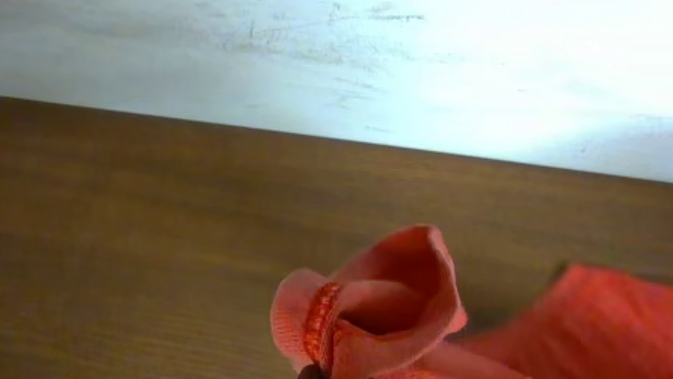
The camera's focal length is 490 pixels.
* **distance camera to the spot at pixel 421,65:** 391 mm
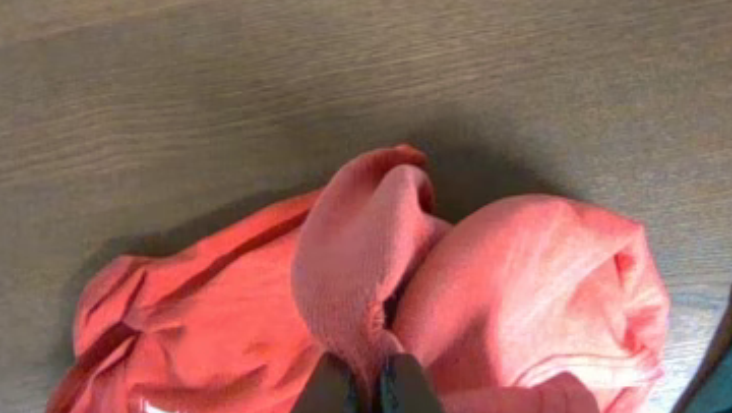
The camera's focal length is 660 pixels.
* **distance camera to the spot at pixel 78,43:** 465 mm
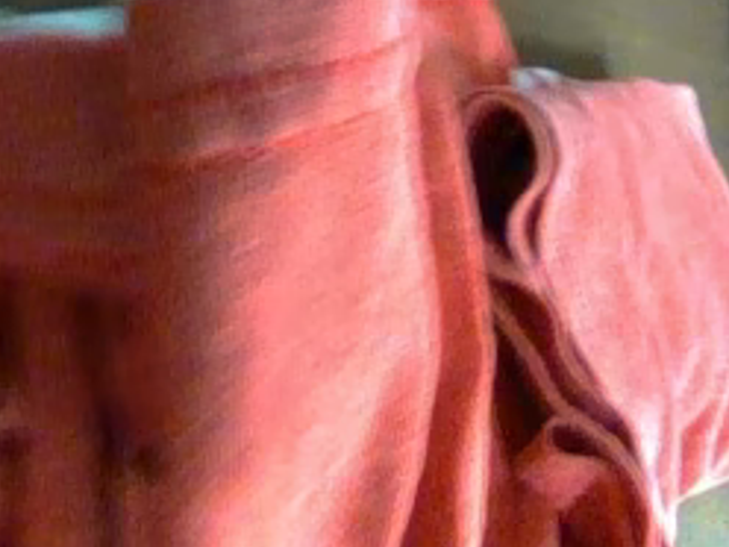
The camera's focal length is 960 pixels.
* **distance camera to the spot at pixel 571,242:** 210 mm
